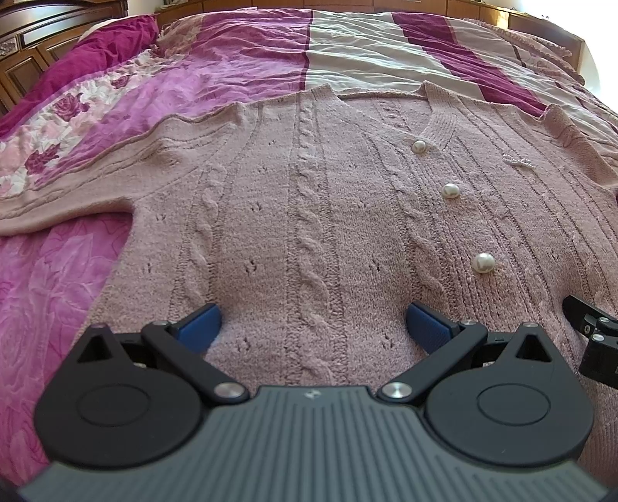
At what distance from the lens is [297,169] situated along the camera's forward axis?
0.228 metres

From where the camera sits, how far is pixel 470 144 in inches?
9.98

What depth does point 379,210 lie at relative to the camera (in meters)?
0.192

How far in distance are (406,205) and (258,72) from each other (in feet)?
1.453

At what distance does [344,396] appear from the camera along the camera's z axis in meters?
0.057

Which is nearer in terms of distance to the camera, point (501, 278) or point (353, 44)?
point (501, 278)

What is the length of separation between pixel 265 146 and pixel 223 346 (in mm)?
198

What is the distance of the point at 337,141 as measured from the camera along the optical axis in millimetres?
262

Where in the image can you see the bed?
(367,58)

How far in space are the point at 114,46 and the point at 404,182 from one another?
1129 millimetres

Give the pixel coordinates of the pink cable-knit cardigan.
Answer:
[309, 201]

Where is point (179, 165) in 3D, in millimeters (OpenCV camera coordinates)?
(-129, -69, 250)

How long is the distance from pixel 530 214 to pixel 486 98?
0.978 feet

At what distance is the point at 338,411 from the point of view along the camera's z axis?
2.08 inches

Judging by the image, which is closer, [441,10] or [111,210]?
[111,210]

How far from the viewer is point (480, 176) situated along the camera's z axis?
8.55 inches

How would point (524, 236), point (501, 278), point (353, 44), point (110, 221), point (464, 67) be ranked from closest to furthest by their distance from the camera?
point (501, 278) → point (524, 236) → point (110, 221) → point (464, 67) → point (353, 44)

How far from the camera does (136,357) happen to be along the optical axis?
0.079 m

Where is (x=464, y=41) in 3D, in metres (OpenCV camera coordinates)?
(0.491, -0.634, 0.672)
